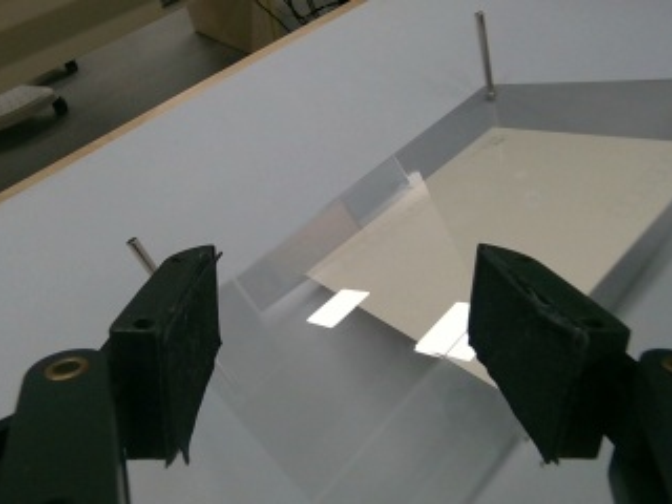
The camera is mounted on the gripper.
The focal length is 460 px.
Prompt: Find the distance between the surface at x=332, y=169 and the camera. No need to be exact.
Response: 0.35 m

Prompt: Which is the far one, the surface at x=38, y=143 or the surface at x=322, y=404?
Response: the surface at x=38, y=143

Prompt: If you stretched a string from the surface at x=332, y=169 straight to the surface at x=164, y=185, how long would it be? No need to be exact.
Response: 0.14 m

